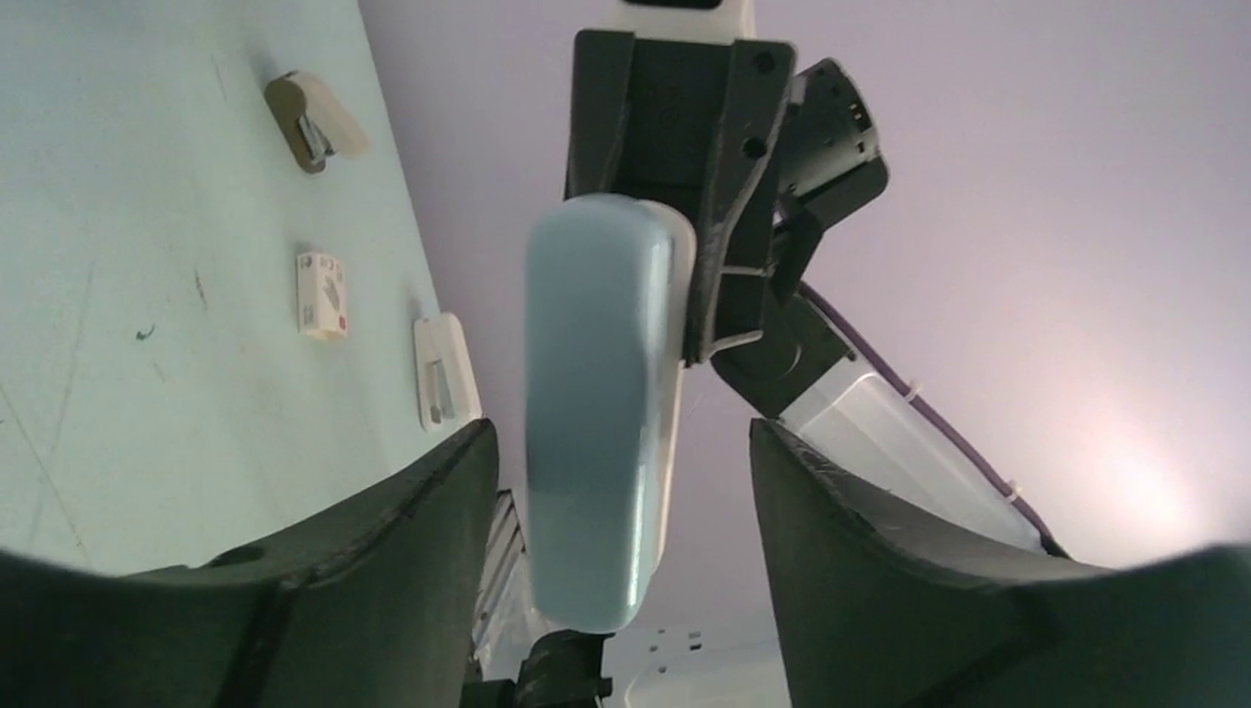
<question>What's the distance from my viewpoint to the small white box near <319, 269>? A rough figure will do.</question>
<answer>It's roughly 17 in from the lens.</answer>
